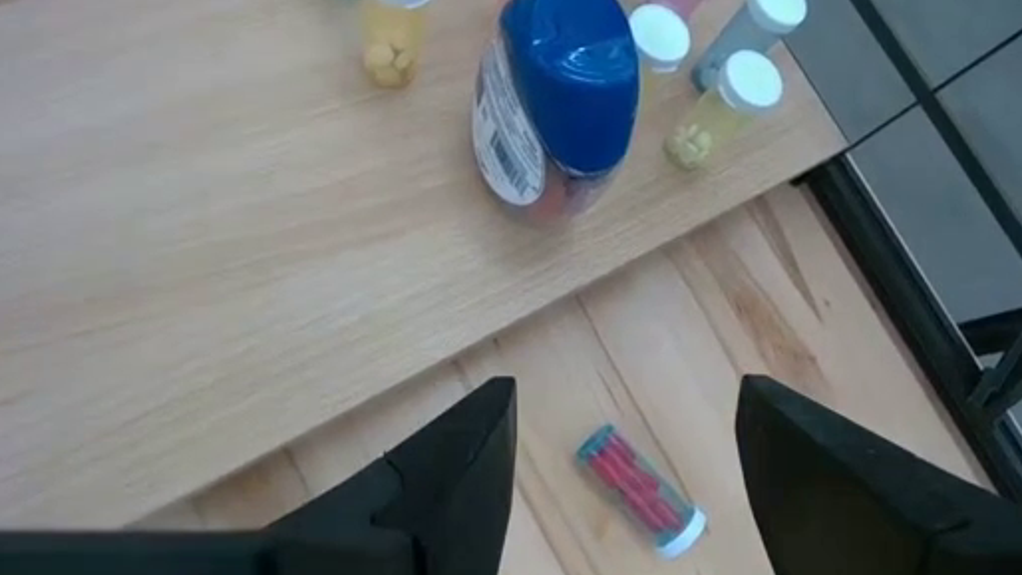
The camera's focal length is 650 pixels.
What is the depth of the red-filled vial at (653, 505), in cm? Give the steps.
Real span ≈ 6.5 cm
Edge pixels: (587, 438), (692, 544)
Span in pixels = √((692 - 587)² + (544 - 438)²) = 149 px
Distance from the camera = focal length × real span / span in pixels = 650 × 6.5 / 149 = 28.4 cm
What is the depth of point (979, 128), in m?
1.781
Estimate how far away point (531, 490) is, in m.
0.296
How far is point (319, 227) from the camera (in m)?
0.254
